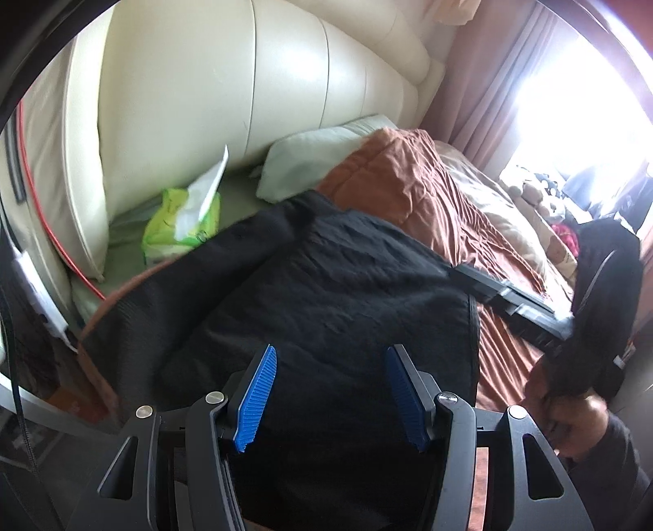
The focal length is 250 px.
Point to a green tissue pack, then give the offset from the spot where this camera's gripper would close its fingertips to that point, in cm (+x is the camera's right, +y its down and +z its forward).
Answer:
[179,228], offset (-16.0, -9.3, 10.2)

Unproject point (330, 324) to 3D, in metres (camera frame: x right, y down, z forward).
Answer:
(0.002, 0.025, 0.151)

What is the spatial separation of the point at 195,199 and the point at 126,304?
167mm

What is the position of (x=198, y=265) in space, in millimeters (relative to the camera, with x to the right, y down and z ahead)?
(-101, -14, 179)

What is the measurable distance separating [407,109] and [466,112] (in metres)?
0.442

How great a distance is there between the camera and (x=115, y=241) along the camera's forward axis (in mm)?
253

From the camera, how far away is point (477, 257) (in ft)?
1.915

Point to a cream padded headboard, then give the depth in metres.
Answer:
(244,82), 0.259 metres

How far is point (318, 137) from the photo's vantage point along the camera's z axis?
425 mm

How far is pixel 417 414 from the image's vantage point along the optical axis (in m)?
0.070

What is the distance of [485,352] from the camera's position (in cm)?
40.7

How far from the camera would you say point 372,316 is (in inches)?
6.37

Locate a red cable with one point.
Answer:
(38,207)

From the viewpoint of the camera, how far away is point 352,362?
13.7 centimetres

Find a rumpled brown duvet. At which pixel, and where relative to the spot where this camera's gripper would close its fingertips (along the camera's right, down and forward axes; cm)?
[408,184], offset (13.8, -20.4, 26.1)

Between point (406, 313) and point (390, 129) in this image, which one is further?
point (390, 129)

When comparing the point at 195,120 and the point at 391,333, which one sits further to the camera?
the point at 195,120

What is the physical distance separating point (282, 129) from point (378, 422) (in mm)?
463

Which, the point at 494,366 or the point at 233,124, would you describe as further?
the point at 494,366

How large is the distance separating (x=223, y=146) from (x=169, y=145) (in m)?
0.094

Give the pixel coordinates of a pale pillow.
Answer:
[309,163]

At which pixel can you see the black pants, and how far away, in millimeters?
(326,286), 170 millimeters

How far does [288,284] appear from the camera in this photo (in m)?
0.165
